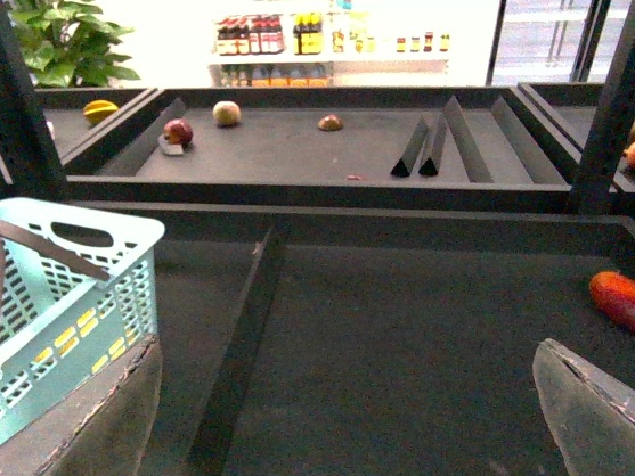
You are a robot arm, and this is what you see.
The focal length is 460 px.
Input: What's the straight distance from the surface at (x=53, y=186) over to the surface at (x=389, y=185)?
[A] 345 mm
[B] 688 mm
[C] 86 mm
[D] 172 mm
Output: [B]
Input: What's the straight distance from the surface at (x=33, y=435) over to the surface at (x=189, y=351)?
[A] 601 mm
[B] 1144 mm
Output: [A]
Input: What's the straight distance from the surface at (x=613, y=243) over to the surface at (x=23, y=183)?
[A] 319 mm
[B] 596 mm
[C] 171 mm
[D] 1114 mm
Output: [D]
